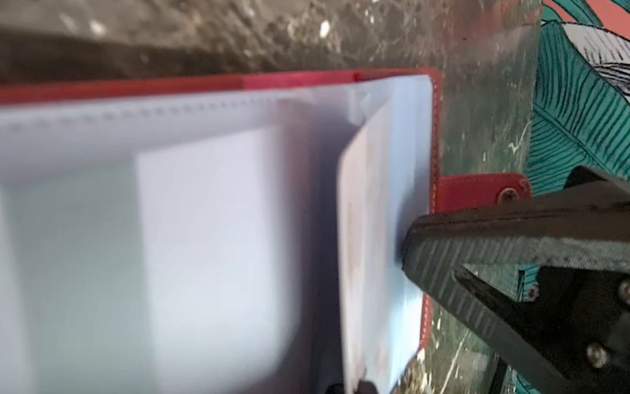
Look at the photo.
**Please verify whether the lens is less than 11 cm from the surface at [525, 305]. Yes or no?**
no

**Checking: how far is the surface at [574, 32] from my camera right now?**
55 cm

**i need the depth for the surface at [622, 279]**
12 cm

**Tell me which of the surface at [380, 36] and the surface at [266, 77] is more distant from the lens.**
the surface at [380, 36]

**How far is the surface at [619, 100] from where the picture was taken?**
54 cm

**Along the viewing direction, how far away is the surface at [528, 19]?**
40 cm

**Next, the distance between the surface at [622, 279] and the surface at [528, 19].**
36 cm

